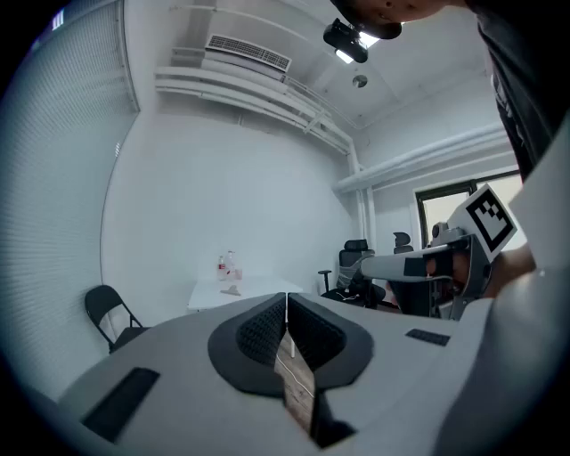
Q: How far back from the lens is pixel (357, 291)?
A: about 139.4 centimeters
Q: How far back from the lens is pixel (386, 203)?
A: about 174.3 centimeters
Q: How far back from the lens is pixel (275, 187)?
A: about 161.6 centimeters
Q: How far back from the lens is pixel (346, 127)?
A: about 203.6 centimeters
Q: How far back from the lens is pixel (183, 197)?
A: about 109.3 centimeters
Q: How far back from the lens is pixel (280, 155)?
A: about 170.6 centimeters
